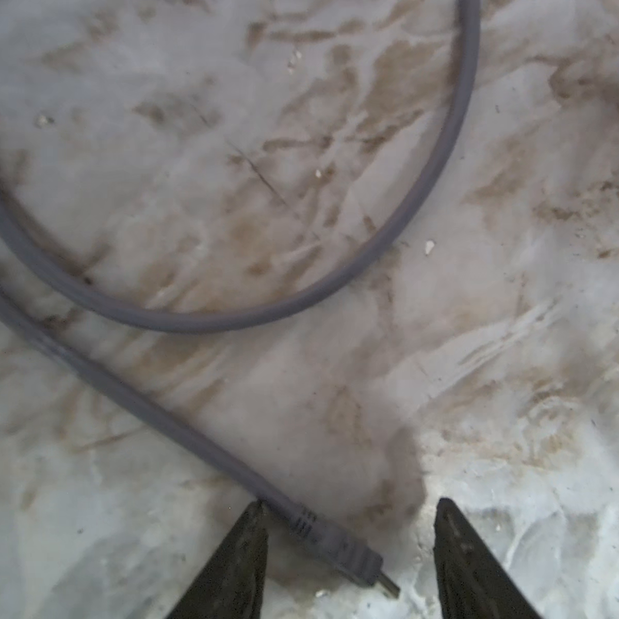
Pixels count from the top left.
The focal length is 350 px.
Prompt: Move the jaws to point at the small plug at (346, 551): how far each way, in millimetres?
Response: left 1; down 11

